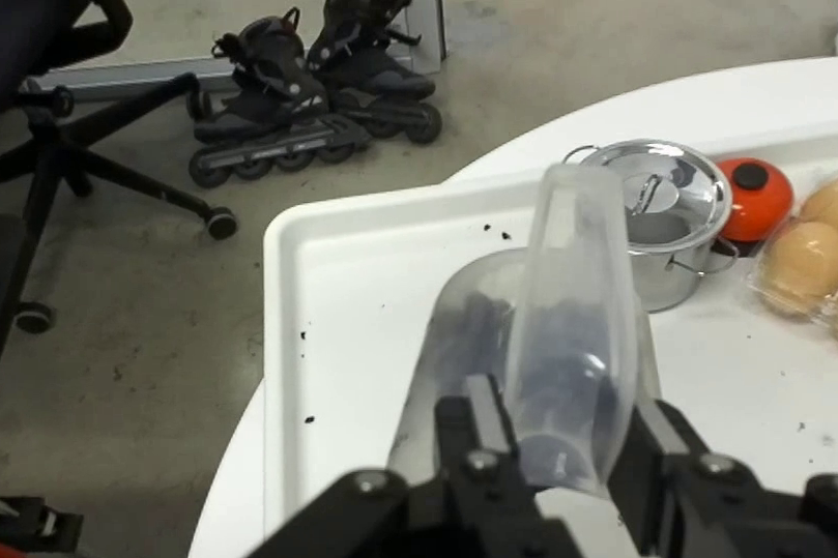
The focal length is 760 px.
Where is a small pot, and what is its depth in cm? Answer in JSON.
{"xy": [678, 188], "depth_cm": 47.0}
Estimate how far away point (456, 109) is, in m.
1.681
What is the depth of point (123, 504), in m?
1.279
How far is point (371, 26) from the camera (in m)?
1.574
